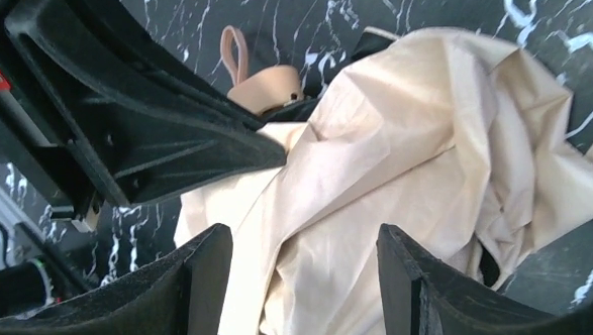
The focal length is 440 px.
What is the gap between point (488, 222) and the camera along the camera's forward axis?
17.7 cm

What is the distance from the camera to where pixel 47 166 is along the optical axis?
182mm

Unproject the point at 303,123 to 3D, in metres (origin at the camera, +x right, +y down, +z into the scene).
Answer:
(0.004, -0.021, 0.216)

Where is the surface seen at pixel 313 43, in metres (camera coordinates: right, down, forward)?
(0.011, -0.078, 0.280)

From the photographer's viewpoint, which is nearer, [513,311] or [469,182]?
[513,311]

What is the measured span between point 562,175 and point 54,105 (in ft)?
0.67

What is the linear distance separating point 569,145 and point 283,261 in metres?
0.13

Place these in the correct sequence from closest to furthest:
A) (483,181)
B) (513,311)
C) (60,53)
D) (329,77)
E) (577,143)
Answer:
1. (513,311)
2. (60,53)
3. (483,181)
4. (577,143)
5. (329,77)

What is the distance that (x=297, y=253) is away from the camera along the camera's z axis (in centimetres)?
18.5

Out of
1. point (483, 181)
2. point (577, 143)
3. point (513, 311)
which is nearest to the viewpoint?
point (513, 311)

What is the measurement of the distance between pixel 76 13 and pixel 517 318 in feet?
0.58

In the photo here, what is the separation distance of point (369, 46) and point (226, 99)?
0.10 meters

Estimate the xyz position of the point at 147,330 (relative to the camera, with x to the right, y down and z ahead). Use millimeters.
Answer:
(-26, 29, 78)

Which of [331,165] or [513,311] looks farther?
[331,165]

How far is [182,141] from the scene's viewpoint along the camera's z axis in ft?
0.66

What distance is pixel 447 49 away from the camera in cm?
17.2

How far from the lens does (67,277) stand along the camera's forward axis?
0.56m

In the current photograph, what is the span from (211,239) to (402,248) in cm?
5.4

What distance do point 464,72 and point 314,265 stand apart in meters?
0.10

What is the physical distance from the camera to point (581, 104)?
19.2cm

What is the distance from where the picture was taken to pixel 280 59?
29.9 centimetres

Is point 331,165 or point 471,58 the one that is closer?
point 471,58

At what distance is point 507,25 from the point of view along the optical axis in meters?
0.21
